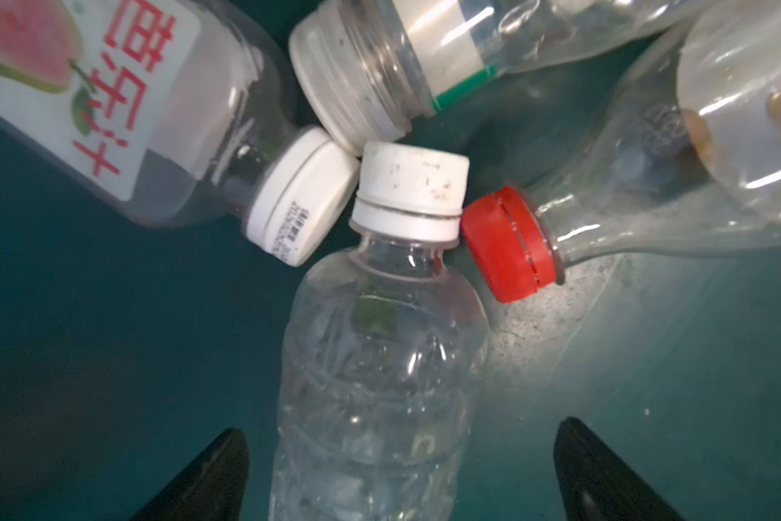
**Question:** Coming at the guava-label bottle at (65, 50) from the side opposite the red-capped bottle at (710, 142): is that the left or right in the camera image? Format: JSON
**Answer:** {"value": "left"}

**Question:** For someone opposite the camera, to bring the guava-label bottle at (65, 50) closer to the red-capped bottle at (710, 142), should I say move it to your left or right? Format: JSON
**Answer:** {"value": "left"}

